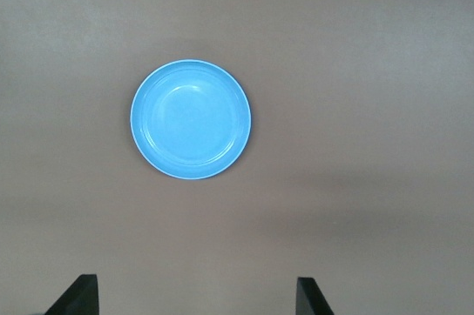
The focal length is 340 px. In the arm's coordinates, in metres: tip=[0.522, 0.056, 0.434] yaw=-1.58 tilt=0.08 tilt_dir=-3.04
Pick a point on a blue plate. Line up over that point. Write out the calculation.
Blue plate: pixel (190, 107)
Spot straight below the gripper: (211, 146)
Error right in the picture ≈ -0.035 m
Error up in the picture ≈ 0.067 m
Picture right, in the arm's axes = (cos(yaw), sin(yaw)) = (cos(-1.58), sin(-1.58)) = (-0.009, -1.000)
Picture up, in the arm's axes = (-sin(yaw), cos(yaw)) = (1.000, -0.009)
Move = error right × picture right + error up × picture up = -0.035 × (-0.009, -1.000) + 0.067 × (1.000, -0.009) = (0.067, 0.034) m
Goal = tip + move = (0.522, 0.056) + (0.067, 0.034) = (0.589, 0.090) m
Distance to move = √(0.067² + 0.034²) = 0.075 m
Already lined up (within 0.02 m)? 0.075 ≥ 0.02, so no
